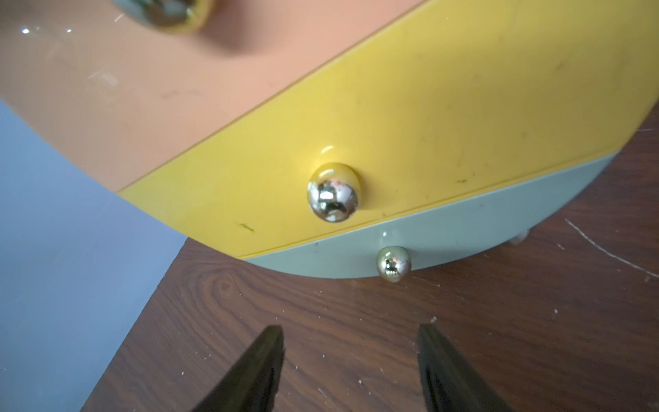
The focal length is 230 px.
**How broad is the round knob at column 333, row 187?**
I'd estimate 1.6 centimetres.

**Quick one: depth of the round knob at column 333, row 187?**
Roughly 6.9 centimetres from the viewpoint.

